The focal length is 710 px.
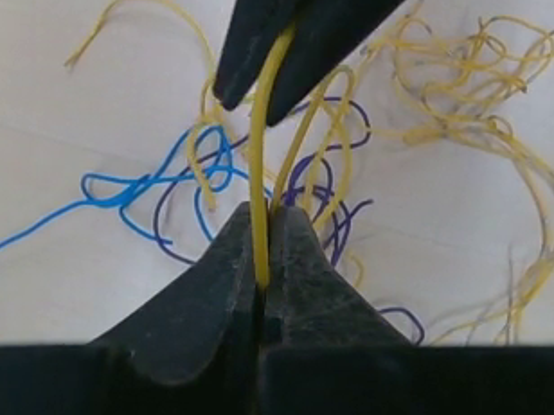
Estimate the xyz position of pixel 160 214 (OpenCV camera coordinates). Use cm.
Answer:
(-5.2, 0.3, 31.9)

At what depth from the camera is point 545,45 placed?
314mm

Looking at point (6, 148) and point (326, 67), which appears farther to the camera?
point (6, 148)

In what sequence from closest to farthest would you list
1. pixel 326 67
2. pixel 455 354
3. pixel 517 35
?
pixel 455 354 → pixel 326 67 → pixel 517 35

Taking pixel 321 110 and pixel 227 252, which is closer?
pixel 227 252

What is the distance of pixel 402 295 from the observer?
0.318 m

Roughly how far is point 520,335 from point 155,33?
0.702ft

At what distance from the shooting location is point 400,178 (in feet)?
1.039

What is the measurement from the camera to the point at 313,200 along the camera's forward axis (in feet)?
1.042

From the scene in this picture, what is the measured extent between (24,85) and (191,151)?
3.25 inches

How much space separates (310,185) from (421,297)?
0.070 metres

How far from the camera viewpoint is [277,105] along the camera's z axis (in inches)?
4.24

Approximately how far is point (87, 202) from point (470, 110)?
17.8 cm

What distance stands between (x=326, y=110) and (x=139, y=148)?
86 mm

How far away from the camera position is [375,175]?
0.317m

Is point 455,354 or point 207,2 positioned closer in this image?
point 455,354

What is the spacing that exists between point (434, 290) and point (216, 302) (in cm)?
23.9

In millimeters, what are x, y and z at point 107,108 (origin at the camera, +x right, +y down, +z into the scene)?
(-77, -45, 319)

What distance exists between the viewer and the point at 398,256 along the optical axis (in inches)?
12.50

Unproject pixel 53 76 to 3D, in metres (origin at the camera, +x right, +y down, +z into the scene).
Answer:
(-0.102, -0.060, 0.319)

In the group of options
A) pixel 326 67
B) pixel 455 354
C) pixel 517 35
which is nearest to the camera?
pixel 455 354

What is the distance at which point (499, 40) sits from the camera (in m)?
0.314

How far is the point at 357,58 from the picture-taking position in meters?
0.316
